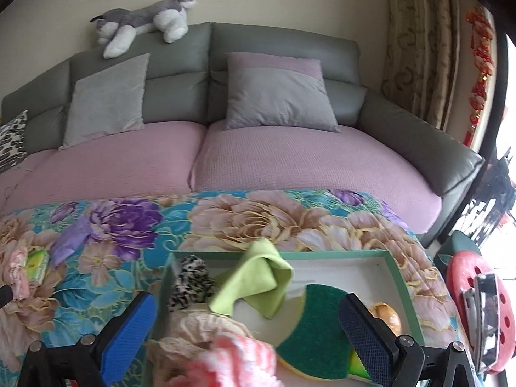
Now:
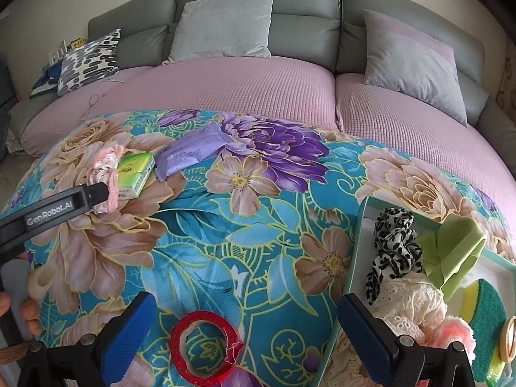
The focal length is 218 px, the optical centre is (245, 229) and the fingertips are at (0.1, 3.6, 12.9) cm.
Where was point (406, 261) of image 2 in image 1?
[188, 297]
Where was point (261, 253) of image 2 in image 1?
[110, 310]
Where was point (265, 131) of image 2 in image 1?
[118, 214]
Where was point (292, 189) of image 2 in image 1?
[130, 259]
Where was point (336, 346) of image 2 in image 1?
[153, 364]
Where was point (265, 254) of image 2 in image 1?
[113, 310]
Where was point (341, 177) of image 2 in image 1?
[167, 239]
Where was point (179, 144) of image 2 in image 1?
[60, 240]
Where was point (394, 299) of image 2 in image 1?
[173, 326]
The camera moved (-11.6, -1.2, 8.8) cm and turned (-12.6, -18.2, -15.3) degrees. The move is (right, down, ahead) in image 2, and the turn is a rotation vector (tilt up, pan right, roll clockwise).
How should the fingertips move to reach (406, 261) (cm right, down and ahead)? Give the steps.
Match in image 1: (188, 297)
Lens distortion: too large to triangulate
Estimated depth ≈ 12.6 cm
Right of the camera ≈ 11.8 cm
Down from the camera ≈ 2.3 cm
Offset = (right, down, depth) - fingertips = (11.8, 2.3, 12.6) - (0.1, 3.6, 12.9) = (11.7, -1.3, -0.3) cm
Is that point where the fingertips would close? no
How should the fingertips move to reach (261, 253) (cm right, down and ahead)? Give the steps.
Match in image 1: (110, 310)
Lens distortion: too large to triangulate
Estimated depth ≈ 18.6 cm
Right of the camera = (x - centre x) · depth / focal length = (261 - 245) · 18.6 / 218 = 1.4 cm
Down from the camera = (y - centre y) · depth / focal length = (253 - 229) · 18.6 / 218 = 2.0 cm
Offset = (right, down, depth) - fingertips = (1.4, 2.0, 18.6) - (0.1, 3.6, 12.9) = (1.3, -1.6, 5.7) cm
Is that point where the fingertips would close? no
